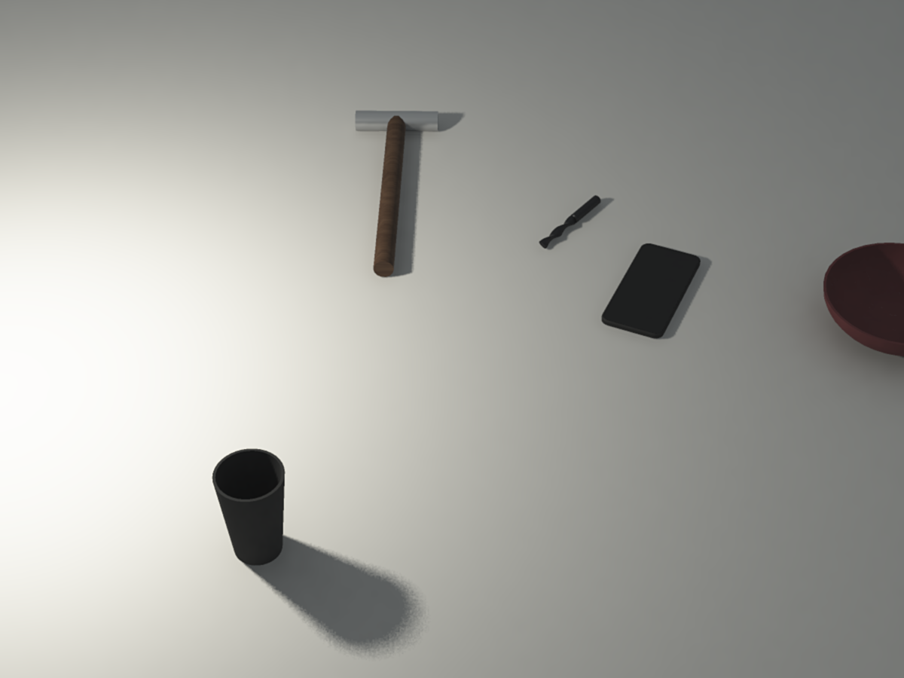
> From where this photo was taken, how far away is the drill bit at pixel (572, 220)? A rough figure will do.
7 feet
> Say how far the phone at pixel (651, 291) is from the cup at pixel (253, 516). A rough figure will do.
2 feet
> The cup at pixel (253, 516) less wide than 0.3 feet?
yes
